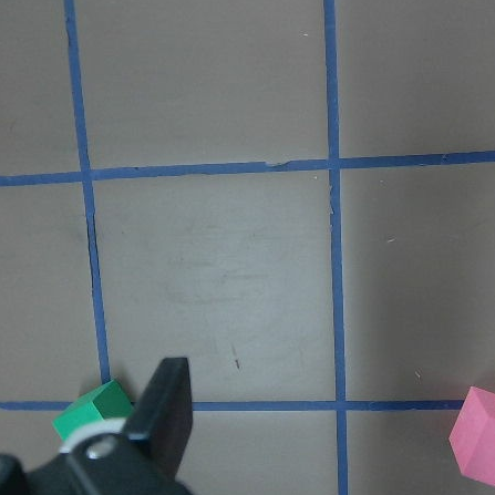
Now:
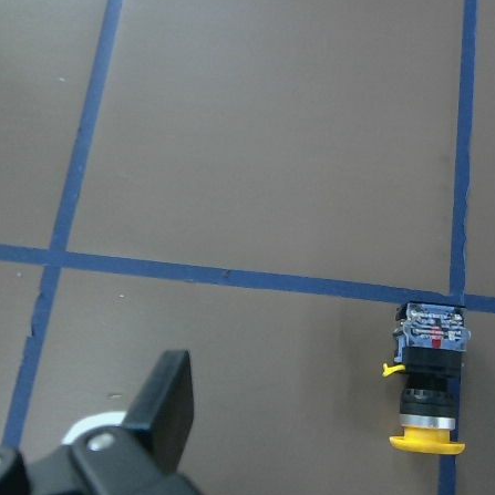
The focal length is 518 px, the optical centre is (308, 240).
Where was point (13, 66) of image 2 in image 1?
[271, 33]
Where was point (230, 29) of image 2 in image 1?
out of view
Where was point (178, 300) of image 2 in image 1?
[417, 178]
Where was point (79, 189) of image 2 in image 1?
[338, 116]
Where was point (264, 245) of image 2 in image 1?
[467, 132]
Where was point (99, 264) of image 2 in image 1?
[362, 163]
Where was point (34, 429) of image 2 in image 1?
[348, 264]
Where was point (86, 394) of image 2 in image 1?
[373, 241]
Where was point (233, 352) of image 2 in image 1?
[457, 205]
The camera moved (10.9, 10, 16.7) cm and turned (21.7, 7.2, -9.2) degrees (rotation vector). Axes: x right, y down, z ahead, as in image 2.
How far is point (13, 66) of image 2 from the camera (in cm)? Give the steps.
Same point in image 1: (271, 33)
Lens distortion: small
Corrected for the turn = (271, 33) rotated by (-21.7, -7.2, 9.2) degrees = (226, 229)
Disparity in x = 226 − 13 = 213 px
Pixels from centre = 226 − 308 = -82 px
Depth = (focal length × move right − pixels from centre × move ahead) ÷ disparity = (518 × 10.9 − (-82) × 16.7) ÷ 213 = (5646.2 − (-1369.4)) ÷ 213 = 7015.6 ÷ 213 = 32.9 cm
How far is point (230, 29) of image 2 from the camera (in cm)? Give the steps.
Same point in image 1: out of view, so can't triangulate
Depth ≈ 34.3 cm
